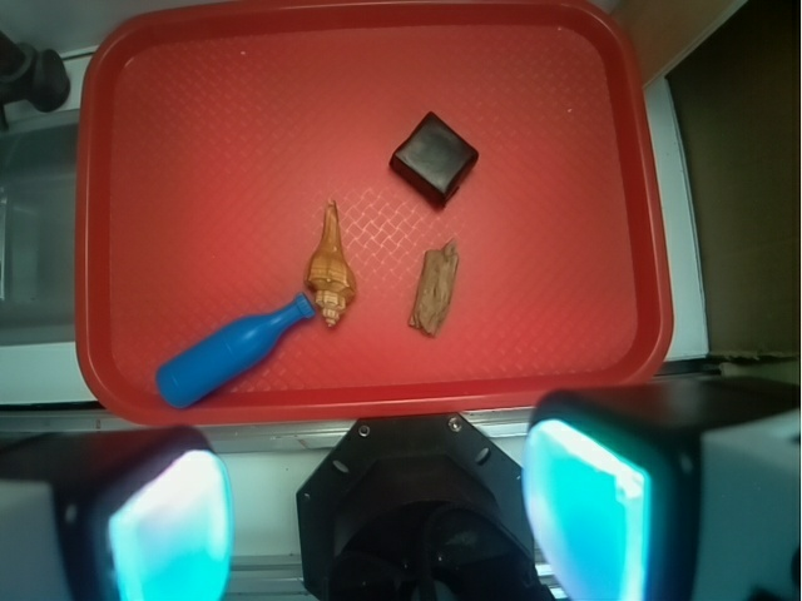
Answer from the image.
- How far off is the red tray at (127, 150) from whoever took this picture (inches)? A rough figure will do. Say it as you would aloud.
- eleven inches
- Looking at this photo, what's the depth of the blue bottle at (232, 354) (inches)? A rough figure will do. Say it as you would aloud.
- ten inches
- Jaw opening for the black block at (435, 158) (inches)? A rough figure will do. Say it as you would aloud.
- two inches
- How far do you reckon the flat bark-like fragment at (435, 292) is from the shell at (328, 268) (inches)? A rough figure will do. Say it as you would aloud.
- three inches
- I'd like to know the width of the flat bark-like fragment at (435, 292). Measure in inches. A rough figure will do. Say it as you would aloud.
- one inch
